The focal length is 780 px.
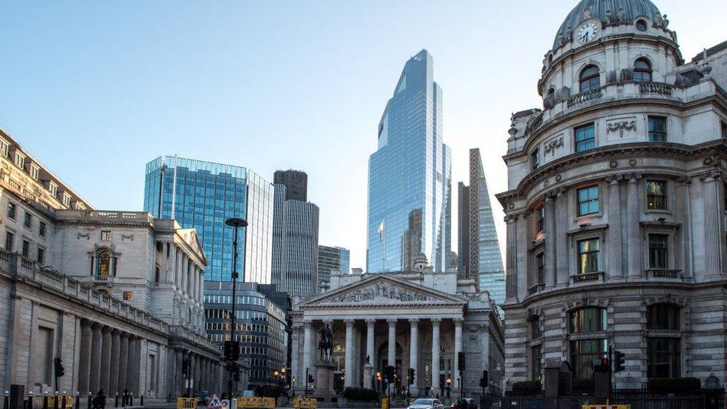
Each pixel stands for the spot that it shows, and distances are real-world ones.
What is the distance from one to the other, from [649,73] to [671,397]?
23.6 metres

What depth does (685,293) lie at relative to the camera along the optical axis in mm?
47708

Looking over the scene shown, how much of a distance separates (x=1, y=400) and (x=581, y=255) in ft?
120

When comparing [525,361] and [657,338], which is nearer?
[657,338]

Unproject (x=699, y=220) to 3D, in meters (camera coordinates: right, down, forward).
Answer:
(21.05, 1.03, 48.54)

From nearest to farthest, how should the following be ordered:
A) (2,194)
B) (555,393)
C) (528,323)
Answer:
(555,393) → (528,323) → (2,194)

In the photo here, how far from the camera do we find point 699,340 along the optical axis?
46800mm

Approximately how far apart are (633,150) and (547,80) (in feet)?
42.7

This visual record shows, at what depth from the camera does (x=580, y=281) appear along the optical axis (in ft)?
166

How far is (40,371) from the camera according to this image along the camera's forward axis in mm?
53847

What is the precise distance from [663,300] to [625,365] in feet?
15.3

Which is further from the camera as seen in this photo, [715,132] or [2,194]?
[2,194]

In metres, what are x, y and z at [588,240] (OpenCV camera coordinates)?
(14.87, 2.40, 51.14)

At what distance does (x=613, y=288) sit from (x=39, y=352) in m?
38.4

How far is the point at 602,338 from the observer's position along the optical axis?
48.4 m

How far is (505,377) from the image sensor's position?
58.1 m

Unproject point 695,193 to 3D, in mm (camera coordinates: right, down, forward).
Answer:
(21148, -706, 49229)

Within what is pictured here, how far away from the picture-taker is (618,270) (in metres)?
48.4

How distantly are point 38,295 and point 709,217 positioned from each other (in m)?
43.6

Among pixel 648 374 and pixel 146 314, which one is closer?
pixel 648 374

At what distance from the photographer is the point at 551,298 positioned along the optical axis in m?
52.3

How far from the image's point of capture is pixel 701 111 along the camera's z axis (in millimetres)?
50253

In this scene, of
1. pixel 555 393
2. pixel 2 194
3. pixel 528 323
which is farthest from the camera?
pixel 2 194
